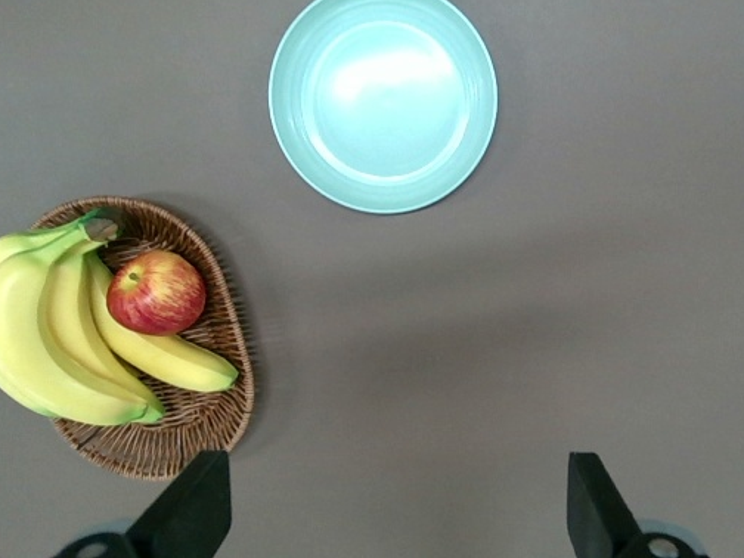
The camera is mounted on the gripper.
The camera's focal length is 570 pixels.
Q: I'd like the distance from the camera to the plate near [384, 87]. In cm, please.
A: 51.0 cm
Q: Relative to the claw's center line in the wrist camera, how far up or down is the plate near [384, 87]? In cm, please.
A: 17.4 cm up
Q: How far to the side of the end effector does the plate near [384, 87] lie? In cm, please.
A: 3.7 cm to the left
